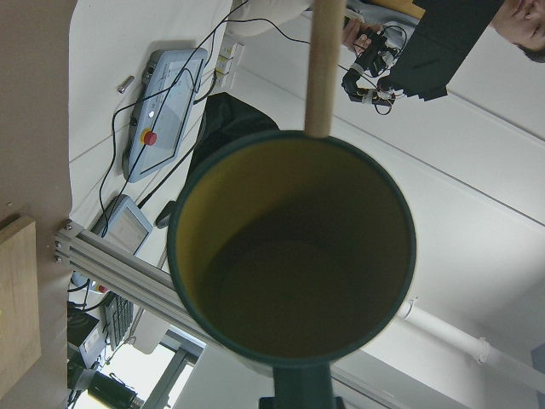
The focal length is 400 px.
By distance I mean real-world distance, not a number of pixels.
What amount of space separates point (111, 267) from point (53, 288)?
14.5 centimetres

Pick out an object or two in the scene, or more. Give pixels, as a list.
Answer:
- rack peg (322, 68)

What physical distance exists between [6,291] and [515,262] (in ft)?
9.465

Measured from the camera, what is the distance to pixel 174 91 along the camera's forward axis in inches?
34.09

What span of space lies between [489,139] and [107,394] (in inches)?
88.01

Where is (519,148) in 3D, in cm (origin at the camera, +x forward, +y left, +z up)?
(220.7, -138.0, 32.2)

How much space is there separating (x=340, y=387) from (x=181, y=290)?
48.3 cm

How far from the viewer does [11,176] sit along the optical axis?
401 mm

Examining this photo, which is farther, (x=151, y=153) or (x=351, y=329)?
(x=151, y=153)

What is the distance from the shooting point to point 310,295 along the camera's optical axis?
179 mm

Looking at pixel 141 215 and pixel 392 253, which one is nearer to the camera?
pixel 392 253

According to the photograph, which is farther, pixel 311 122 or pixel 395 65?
pixel 395 65

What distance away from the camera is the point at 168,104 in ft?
2.834

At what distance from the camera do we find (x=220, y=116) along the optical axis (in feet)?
5.005

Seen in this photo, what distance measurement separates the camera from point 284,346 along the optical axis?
16.6cm

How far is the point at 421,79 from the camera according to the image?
0.869 meters

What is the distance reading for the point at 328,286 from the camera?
178 millimetres

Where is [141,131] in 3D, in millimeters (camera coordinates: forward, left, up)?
(808, 267, 152)
